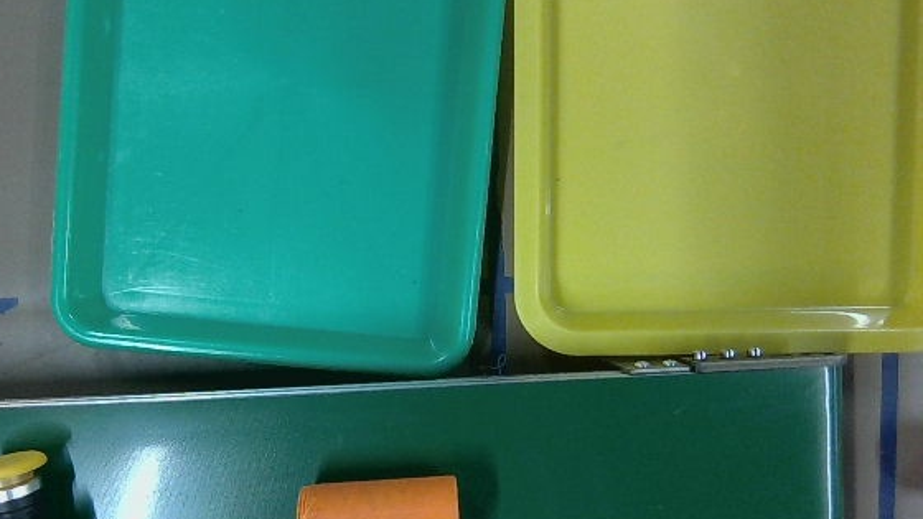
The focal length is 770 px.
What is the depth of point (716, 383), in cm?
39.8
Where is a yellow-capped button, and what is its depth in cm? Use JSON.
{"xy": [12, 468], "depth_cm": 39.8}
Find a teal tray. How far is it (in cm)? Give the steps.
Location: (281, 101)
Edges: (61, 130), (489, 157)
Size in pixels = sqrt((489 - 61)^2 + (157 - 130)^2) = 429 px
Real size: about 25.0 cm
Depth = focal length * real size / size in pixels = 770 * 25.0 / 429 = 44.9 cm
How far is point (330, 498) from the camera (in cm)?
38.9
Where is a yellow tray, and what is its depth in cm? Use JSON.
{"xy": [716, 109], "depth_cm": 45.3}
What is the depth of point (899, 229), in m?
0.452
